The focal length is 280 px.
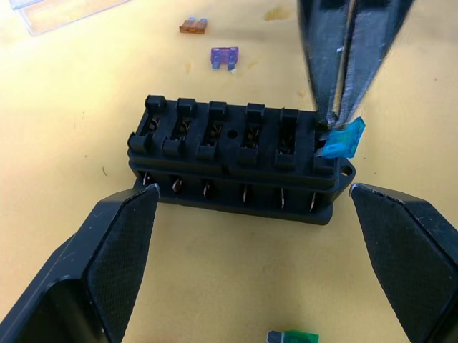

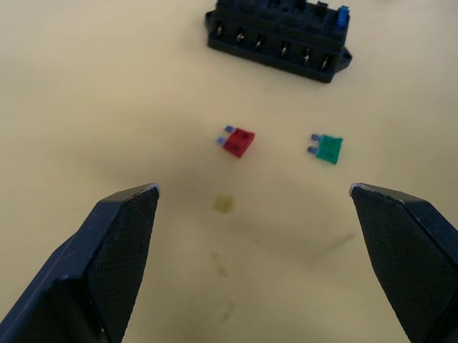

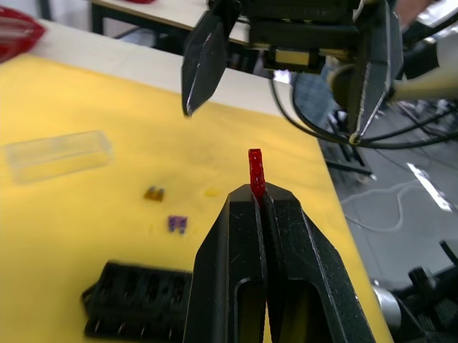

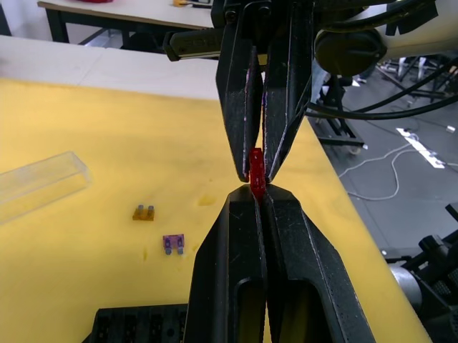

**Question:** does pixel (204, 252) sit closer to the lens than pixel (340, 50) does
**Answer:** Yes.

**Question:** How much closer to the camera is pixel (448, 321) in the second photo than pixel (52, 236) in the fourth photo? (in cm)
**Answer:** 19.0 cm.

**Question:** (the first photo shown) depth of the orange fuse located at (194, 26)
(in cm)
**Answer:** 21.6 cm.

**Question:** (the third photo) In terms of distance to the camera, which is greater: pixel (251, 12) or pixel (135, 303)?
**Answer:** Pixel (135, 303).

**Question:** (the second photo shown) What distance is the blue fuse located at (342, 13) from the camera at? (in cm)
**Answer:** 19.2 cm.

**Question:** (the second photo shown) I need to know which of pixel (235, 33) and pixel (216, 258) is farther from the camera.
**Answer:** Pixel (235, 33).

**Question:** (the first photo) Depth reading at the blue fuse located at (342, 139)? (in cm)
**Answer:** 10.1 cm.

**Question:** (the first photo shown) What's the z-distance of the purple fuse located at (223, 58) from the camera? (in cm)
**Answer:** 19.2 cm.

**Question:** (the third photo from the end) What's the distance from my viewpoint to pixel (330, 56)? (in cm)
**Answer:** 19.4 cm.

